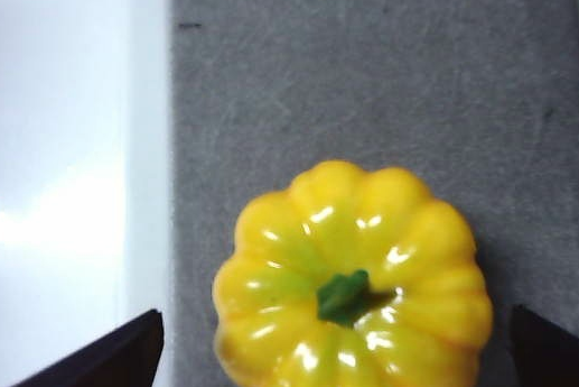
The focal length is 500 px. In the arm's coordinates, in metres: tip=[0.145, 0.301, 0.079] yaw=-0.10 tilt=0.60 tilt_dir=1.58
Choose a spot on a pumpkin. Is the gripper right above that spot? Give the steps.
Pumpkin: at (352, 367)
Going straight down, the gripper lands at: (340, 325)
Offset right in the image: about 0.003 m
Offset up in the image: about -0.010 m
Image right, in the arm's axes = (cos(yaw), sin(yaw)) = (cos(-0.10), sin(-0.10)) = (0.995, -0.100)
Image up, in the arm's axes = (-sin(yaw), cos(yaw)) = (0.100, 0.995)
Move = offset right * image right + offset up * image up = 0.003 * (0.995, -0.100) + (-0.010) * (0.100, 0.995) = (0.002, -0.010) m
Target = tip + move = (0.145, 0.301) + (0.002, -0.010) = (0.147, 0.291) m
Length of the move = sqrt(0.002^2 + (-0.010)^2) = 0.010 m
Lined up (within 0.02 m)? 0.010 < 0.02, so yes
